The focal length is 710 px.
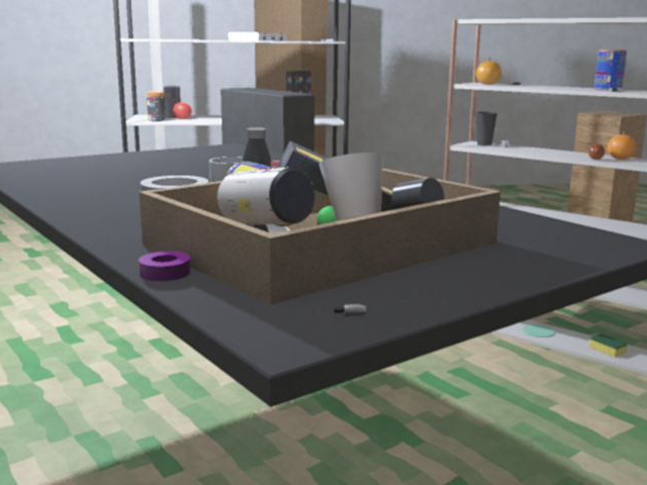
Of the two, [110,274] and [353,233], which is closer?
[353,233]

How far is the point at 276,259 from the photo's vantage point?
751mm

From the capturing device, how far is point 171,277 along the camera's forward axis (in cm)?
83.3

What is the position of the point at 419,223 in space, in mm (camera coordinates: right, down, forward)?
(121, -24, 890)

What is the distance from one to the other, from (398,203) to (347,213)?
83 mm

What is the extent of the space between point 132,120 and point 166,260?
76.20 inches

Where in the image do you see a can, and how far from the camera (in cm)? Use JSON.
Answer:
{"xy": [267, 196], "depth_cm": 80.1}

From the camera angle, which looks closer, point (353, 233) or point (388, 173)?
point (353, 233)

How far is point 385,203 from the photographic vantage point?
1.045 meters

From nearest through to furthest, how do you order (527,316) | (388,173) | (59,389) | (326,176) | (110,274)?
(527,316)
(110,274)
(326,176)
(388,173)
(59,389)

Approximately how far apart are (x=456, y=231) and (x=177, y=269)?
37.0cm

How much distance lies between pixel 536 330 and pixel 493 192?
138.1 cm

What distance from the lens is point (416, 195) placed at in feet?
3.133

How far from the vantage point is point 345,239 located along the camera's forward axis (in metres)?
0.812

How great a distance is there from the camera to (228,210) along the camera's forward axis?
87.3cm

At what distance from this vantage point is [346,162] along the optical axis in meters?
0.937

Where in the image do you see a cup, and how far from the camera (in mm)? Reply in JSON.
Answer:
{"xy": [354, 184], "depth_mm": 939}

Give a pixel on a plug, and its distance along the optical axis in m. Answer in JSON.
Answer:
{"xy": [351, 309], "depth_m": 0.726}

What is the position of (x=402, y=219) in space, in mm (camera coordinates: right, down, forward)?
(98, -28, 869)

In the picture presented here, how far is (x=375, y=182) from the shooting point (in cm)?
95.1
